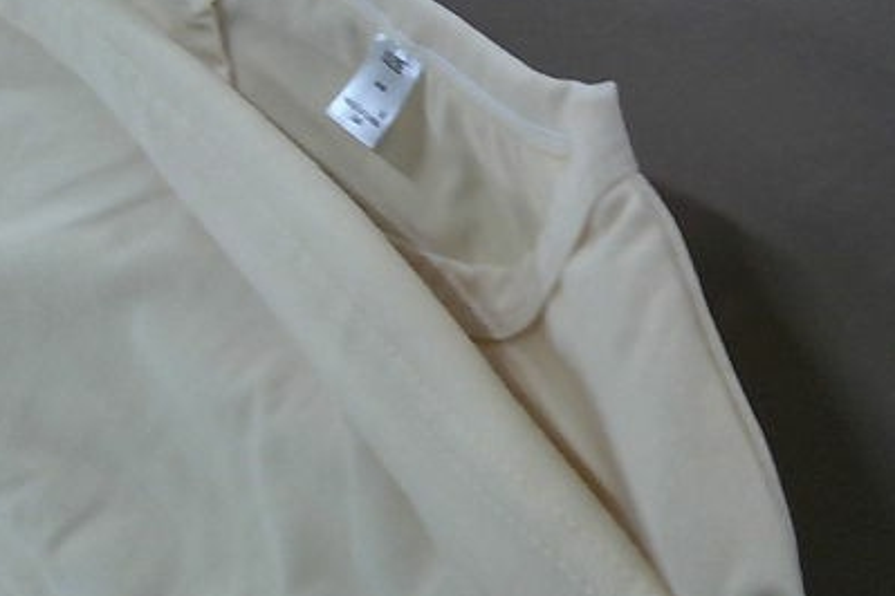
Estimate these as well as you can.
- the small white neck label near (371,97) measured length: 0.9 inches
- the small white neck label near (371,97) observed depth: 9.7 inches
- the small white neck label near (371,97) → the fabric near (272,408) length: 3.2 inches
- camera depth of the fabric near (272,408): 10.0 inches
